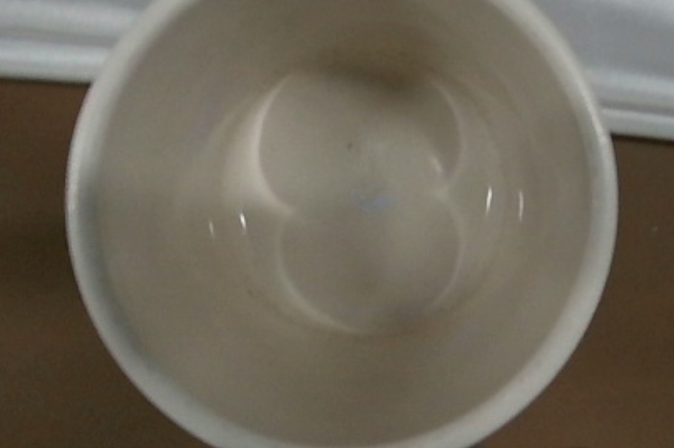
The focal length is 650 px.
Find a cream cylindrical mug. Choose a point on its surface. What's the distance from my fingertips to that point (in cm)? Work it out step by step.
Where the fingertips would meet: at (364, 413), depth ≈ 16.4 cm
Cream cylindrical mug: at (342, 204), depth ≈ 18.3 cm
Ahead = object depth − fingertip depth = 18.3 − 16.4 = 1.9 cm
Right of the fingertips ≈ -0.8 cm
Down from the fingertips ≈ -5.2 cm
Straight-line distance = √(ahead² + right² + down²) = √(1.9² + (-0.8)² + (-5.2)²) = 5.6 cm
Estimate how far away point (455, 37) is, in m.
0.15
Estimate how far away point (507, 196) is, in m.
0.18
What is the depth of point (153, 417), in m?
0.26
